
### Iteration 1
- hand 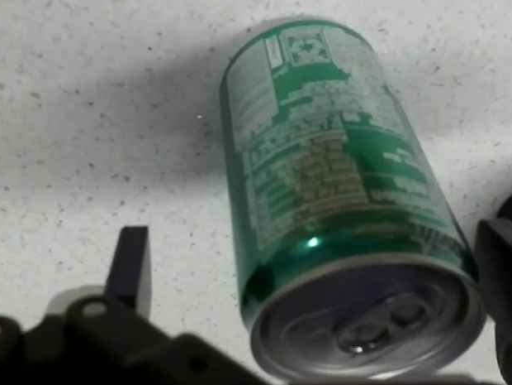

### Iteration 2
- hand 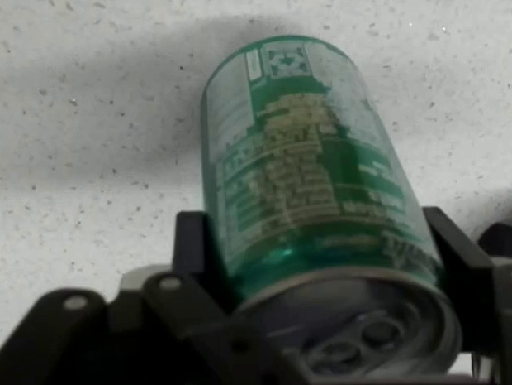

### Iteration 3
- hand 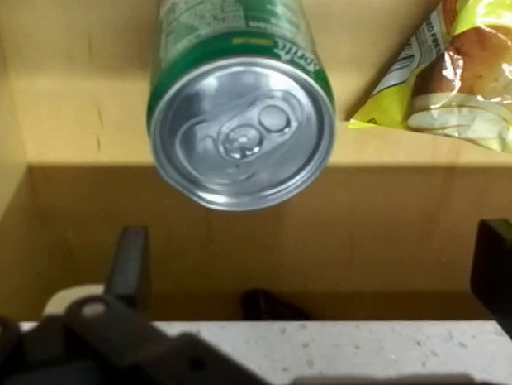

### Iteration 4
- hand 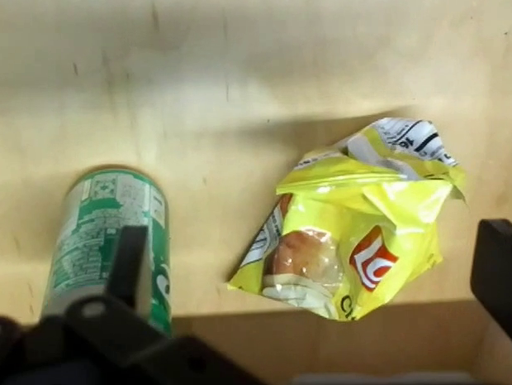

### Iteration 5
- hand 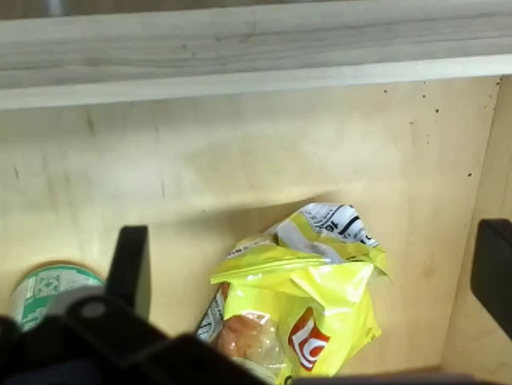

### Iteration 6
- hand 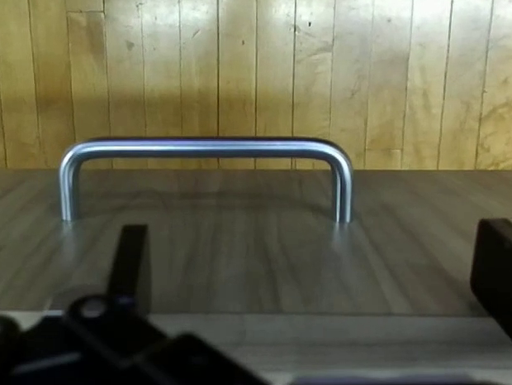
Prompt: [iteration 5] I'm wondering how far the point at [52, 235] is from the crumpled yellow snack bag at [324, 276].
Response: 15.7cm

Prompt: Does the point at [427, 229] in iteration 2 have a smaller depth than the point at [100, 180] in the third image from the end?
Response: yes

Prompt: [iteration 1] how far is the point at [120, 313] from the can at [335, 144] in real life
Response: 6.8cm

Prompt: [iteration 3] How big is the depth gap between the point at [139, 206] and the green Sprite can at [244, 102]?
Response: 15.1cm

